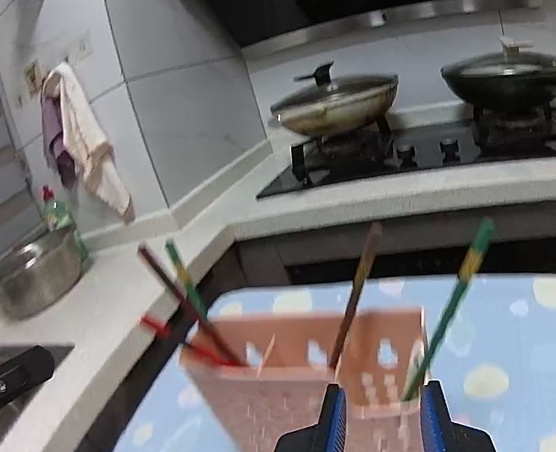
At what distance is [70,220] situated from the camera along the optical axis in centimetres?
101.7

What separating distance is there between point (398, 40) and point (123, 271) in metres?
0.949

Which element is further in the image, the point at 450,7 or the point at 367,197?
the point at 450,7

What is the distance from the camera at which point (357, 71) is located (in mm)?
1199

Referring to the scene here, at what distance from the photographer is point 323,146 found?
103.4 cm

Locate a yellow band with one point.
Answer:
[471, 261]

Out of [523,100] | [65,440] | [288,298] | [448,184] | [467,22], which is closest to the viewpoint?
[65,440]

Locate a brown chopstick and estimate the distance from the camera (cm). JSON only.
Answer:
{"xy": [355, 294], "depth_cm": 27.4}

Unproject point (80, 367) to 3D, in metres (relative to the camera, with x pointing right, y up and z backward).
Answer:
(-0.292, -0.182, -0.525)

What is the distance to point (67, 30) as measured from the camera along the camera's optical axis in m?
0.804

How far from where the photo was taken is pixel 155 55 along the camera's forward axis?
0.908 metres

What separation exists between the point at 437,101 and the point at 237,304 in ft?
2.908

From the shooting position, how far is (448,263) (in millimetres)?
741

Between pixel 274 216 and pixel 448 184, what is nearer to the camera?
pixel 448 184

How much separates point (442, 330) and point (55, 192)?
41.33 inches

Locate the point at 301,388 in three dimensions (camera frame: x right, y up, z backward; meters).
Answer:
(0.013, -0.103, -0.255)

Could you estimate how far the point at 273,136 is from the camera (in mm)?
1382

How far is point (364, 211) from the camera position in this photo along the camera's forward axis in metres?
0.743

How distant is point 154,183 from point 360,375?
0.709 meters
